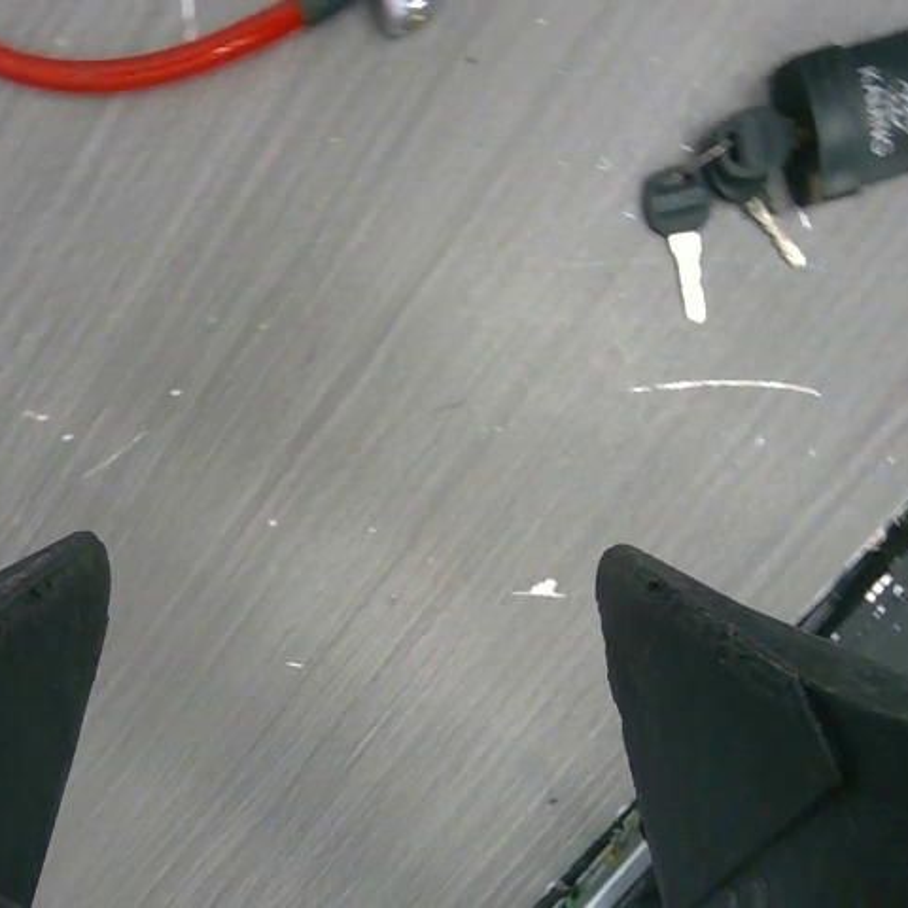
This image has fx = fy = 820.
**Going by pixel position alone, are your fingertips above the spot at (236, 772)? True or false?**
true

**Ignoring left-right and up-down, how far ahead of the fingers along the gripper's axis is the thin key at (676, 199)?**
21.2 cm

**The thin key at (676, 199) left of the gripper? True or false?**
false

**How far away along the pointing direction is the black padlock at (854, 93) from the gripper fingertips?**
21.6 cm

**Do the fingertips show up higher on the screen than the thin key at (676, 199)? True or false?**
false

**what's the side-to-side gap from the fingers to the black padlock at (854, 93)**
right by 18.6 cm

